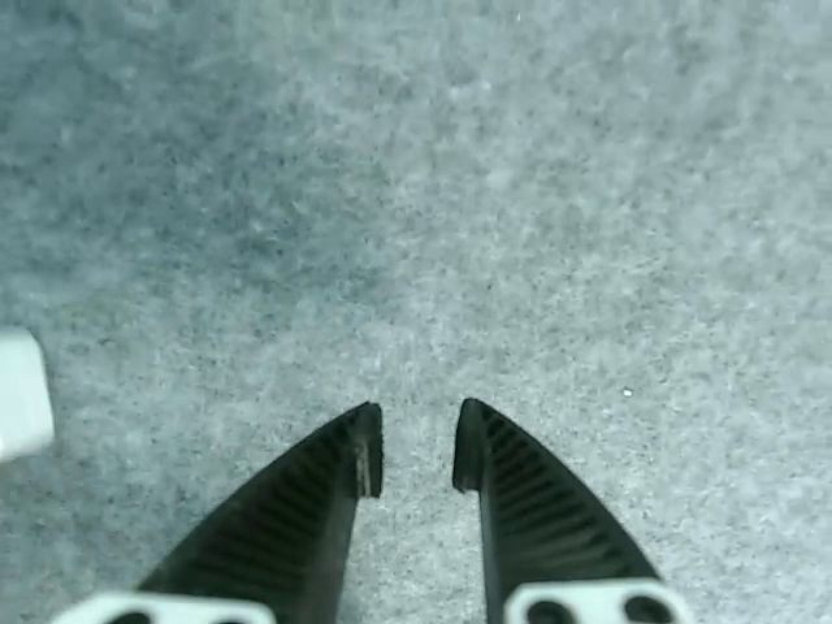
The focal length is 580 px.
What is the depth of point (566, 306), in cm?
15.7
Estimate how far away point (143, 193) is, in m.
0.145
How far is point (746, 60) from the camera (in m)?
0.141
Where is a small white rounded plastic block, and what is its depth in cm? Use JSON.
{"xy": [20, 389], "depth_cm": 15.1}
